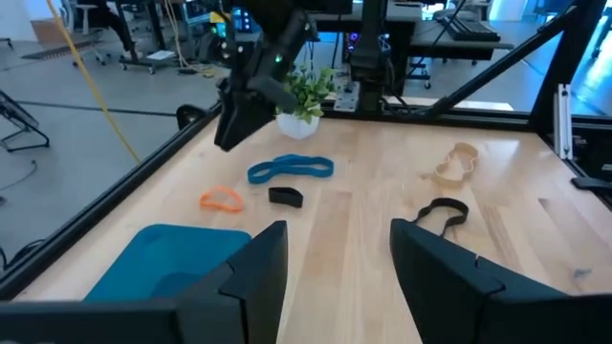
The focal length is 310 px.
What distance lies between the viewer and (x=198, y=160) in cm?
57.0

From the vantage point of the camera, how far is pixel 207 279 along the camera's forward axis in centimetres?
6.5

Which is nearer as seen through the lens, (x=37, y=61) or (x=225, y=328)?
(x=225, y=328)

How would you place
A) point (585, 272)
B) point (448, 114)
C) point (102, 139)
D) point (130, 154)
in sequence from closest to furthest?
point (585, 272) → point (448, 114) → point (130, 154) → point (102, 139)

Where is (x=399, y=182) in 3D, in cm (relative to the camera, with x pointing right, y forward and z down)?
(14.8, 50.5, 1.1)

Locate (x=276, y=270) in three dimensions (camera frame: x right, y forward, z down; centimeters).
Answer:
(-0.9, 8.4, 2.6)

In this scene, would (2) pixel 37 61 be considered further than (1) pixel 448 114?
Yes

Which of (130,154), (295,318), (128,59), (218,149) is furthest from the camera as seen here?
(128,59)

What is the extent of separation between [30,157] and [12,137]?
0.461 metres

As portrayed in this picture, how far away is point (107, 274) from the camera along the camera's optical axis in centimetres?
28.0

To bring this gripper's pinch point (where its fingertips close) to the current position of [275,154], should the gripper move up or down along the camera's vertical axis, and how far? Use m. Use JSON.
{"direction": "up", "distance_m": 0.058}

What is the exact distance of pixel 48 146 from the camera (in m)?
2.409

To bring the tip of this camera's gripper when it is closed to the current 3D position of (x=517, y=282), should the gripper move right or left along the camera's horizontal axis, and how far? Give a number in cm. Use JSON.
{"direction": "right", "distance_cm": 3.2}

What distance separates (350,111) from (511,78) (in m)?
3.351

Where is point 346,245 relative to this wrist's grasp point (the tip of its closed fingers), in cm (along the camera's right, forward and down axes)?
(3.8, 28.3, 7.0)

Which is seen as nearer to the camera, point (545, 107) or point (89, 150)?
point (545, 107)

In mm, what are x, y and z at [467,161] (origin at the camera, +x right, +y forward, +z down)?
(284, 553, -24)

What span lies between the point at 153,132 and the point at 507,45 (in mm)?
2507

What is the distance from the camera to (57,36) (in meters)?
4.798

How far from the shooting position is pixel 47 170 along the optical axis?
2118 mm

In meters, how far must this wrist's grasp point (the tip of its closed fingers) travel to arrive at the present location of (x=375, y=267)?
0.277

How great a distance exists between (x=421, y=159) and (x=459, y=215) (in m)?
0.166

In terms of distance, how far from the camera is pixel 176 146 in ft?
1.956

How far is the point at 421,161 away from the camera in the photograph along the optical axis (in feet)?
1.835

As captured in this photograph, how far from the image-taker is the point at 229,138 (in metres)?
0.395

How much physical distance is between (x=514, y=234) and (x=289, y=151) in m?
0.383

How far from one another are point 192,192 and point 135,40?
203.05 inches
